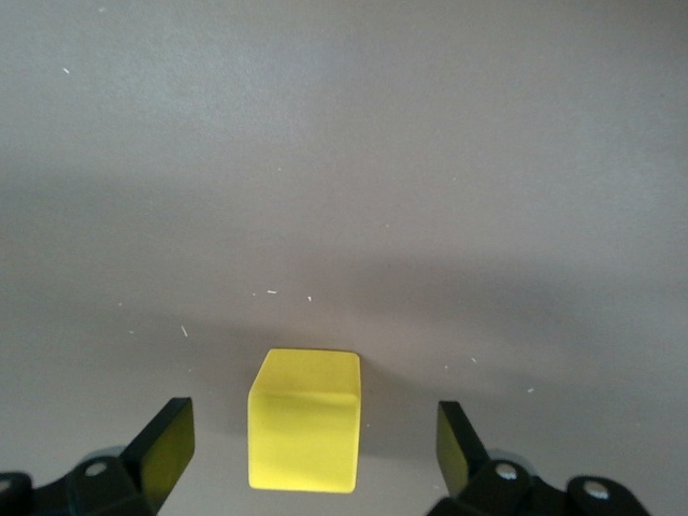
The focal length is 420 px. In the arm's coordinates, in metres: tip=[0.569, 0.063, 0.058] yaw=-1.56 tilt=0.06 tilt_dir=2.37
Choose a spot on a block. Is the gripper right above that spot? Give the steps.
Block: pixel (303, 418)
Spot straight below the gripper: (319, 411)
Gap right in the picture ≈ -0.006 m
Gap up in the picture ≈ -0.004 m
Picture right, in the arm's axes = (cos(yaw), sin(yaw)) = (cos(-1.56), sin(-1.56)) = (0.011, -1.000)
Picture up, in the arm's axes = (-sin(yaw), cos(yaw)) = (1.000, 0.011)
Move = gap right * picture right + gap up * picture up = -0.006 * (0.011, -1.000) + (-0.004) * (1.000, 0.011) = (-0.004, 0.006) m
Goal = tip + move = (0.569, 0.063) + (-0.004, 0.006) = (0.565, 0.069) m
Distance to move = sqrt((-0.004)^2 + 0.006^2) = 0.007 m
Lined up (within 0.02 m)? 0.007 < 0.02, so yes
